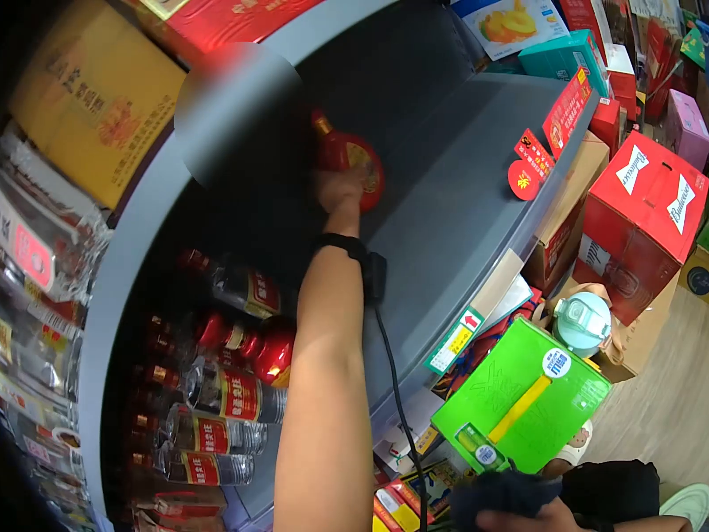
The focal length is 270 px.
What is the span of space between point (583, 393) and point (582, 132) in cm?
45.8

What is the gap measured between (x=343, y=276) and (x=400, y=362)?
0.484 feet

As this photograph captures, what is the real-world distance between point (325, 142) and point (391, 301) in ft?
0.90

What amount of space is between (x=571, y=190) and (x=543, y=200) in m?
0.13

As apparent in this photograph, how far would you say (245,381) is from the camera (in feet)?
1.17

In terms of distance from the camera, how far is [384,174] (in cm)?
52.4

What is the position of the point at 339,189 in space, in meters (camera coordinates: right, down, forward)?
(-0.023, -0.109, 0.382)

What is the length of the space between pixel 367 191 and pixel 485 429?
0.44 meters

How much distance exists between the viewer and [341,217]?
1.163ft

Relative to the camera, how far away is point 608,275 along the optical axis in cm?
31.7

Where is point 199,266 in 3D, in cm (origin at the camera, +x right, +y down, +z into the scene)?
(-22.9, 0.0, 35.7)

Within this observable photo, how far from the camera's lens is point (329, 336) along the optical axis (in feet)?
0.80

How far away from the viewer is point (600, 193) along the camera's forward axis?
246mm

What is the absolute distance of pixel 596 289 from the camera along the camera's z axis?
29.3 centimetres

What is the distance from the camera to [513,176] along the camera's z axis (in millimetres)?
333

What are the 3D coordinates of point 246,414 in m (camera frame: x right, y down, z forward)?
(-0.170, 0.220, 0.349)

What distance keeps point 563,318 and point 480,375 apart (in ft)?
0.49

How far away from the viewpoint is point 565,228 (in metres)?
0.39
